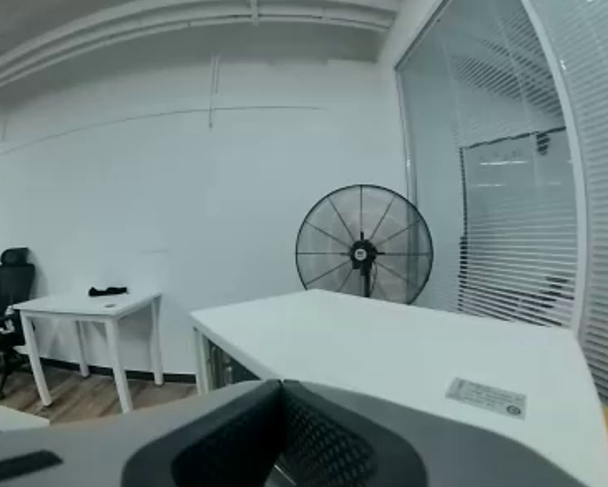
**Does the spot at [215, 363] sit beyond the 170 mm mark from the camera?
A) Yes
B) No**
A) Yes

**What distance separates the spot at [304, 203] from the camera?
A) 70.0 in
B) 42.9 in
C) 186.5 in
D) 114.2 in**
A) 70.0 in

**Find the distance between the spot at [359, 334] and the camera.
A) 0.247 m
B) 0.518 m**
A) 0.247 m

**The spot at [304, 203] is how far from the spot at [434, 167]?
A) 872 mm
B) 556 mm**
A) 872 mm

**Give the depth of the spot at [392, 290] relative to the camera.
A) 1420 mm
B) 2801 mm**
A) 1420 mm

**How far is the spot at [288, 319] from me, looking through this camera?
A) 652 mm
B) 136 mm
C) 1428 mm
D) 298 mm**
D) 298 mm

